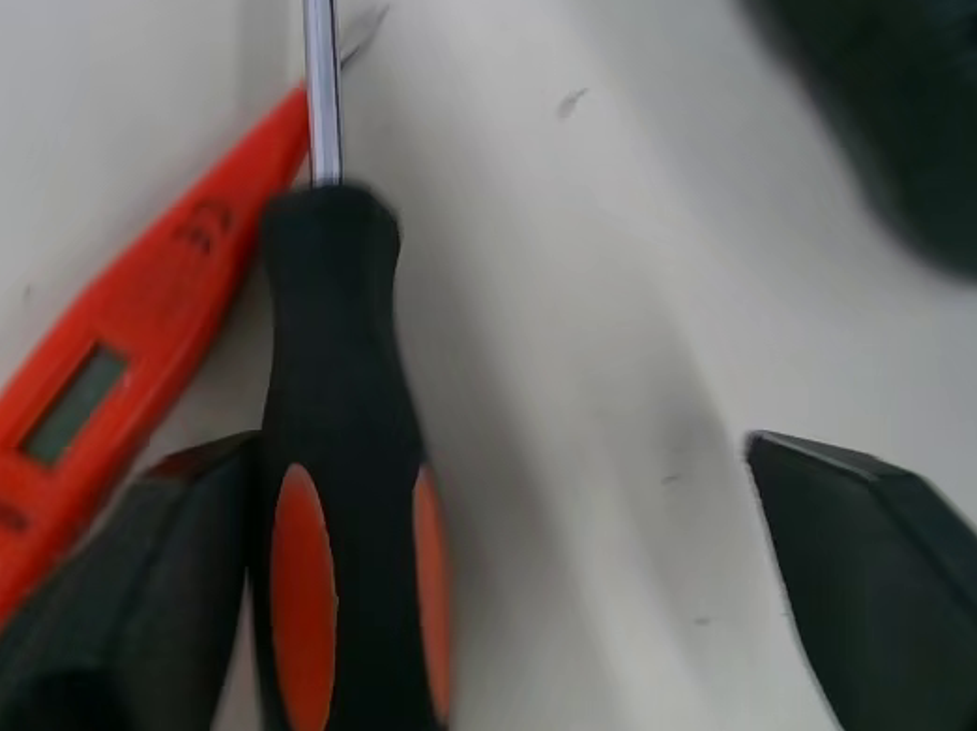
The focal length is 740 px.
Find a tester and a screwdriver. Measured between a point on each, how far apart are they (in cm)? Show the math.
Tester: pixel (57, 417), depth ≈ 9.3 cm
Screwdriver: pixel (341, 528), depth ≈ 8.8 cm
Difference across the image ≈ 3.9 cm
Depth difference = 9.3 - 8.8 = 0.5 cm
Straight-line distance = sqrt(difference across the image^2 + depth difference^2) = sqrt(3.9^2 + 0.5^2) = 3.9 cm
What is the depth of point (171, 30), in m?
0.113
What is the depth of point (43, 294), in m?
0.102
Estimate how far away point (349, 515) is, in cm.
8.8
